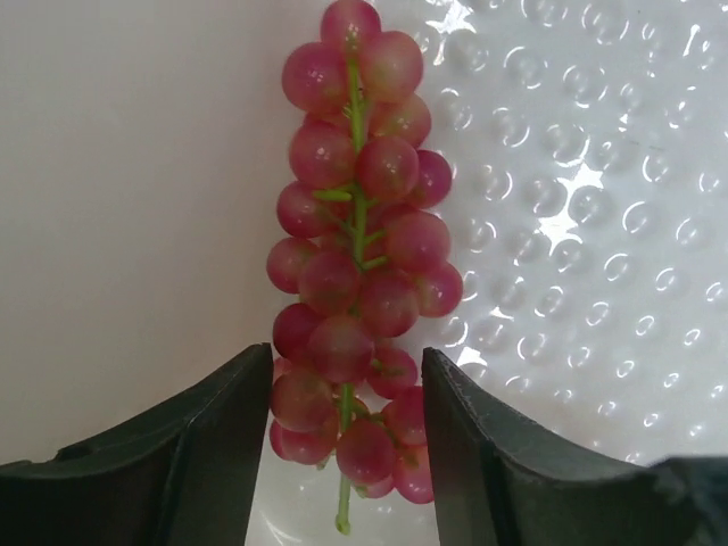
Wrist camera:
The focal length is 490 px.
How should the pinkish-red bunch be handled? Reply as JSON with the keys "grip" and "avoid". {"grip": "close gently around the bunch or hold it by the green stem", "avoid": "squeezing hard or pulling on single round pieces"}
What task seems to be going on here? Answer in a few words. Picking up or placing a bunch of grapes
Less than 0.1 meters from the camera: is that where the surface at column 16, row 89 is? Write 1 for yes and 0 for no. 0
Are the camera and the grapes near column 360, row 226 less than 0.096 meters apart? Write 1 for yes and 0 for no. 0
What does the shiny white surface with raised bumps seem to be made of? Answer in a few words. Probably plastic
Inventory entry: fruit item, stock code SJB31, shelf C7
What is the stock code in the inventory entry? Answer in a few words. SJB31
